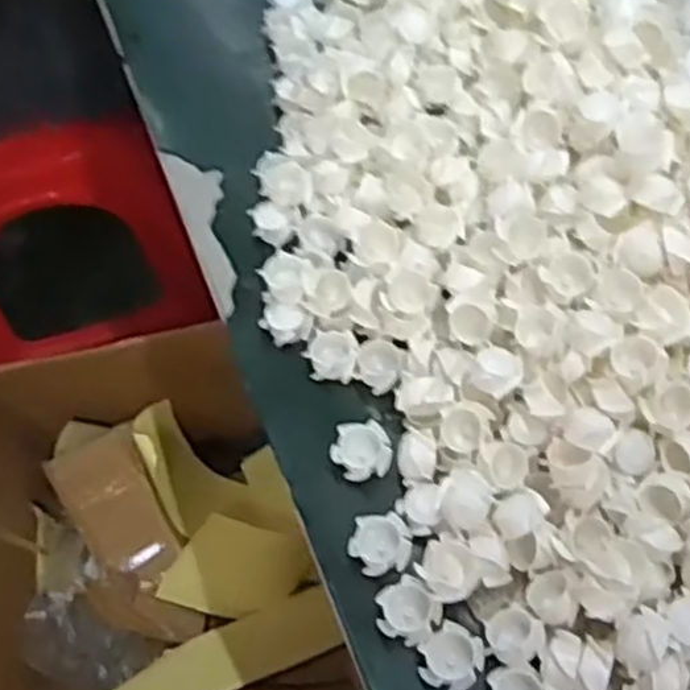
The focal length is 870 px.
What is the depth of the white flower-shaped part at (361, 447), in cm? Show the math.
Endpoints: (328, 452), (394, 452)
Real span ≈ 3.7 cm
Span in the image = 394 - 328 = 66 px
Distance = focal length · real span / span in the image = 870 · 3.7 / 66 = 48.8 cm
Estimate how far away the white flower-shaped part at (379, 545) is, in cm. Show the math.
Endpoints: (379, 514), (379, 578)
Real span ≈ 3.4 cm
Span in the image = 578 - 514 = 64 px
Distance = focal length · real span / span in the image = 870 · 3.4 / 64 = 46.2 cm
